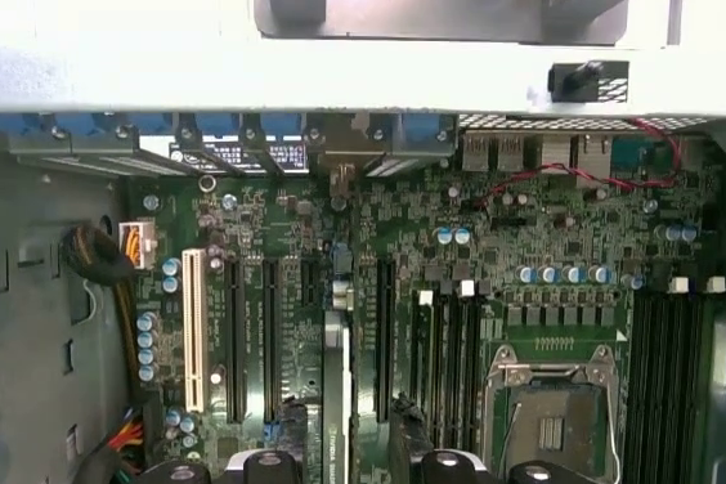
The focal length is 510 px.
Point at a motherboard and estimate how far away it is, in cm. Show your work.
Pixel: (307, 314)
Opposite edges: (139, 363), (680, 336)
Size in pixels = sqrt((680 - 139)^2 + (363 - 336)^2) = 542 px
Actual size: about 29.8 cm
Distance = focal length * actual size / size in pixels = 510 * 29.8 / 542 = 28.0 cm
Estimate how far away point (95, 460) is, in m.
0.225
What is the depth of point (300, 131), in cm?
15.7
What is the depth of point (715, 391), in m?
0.283
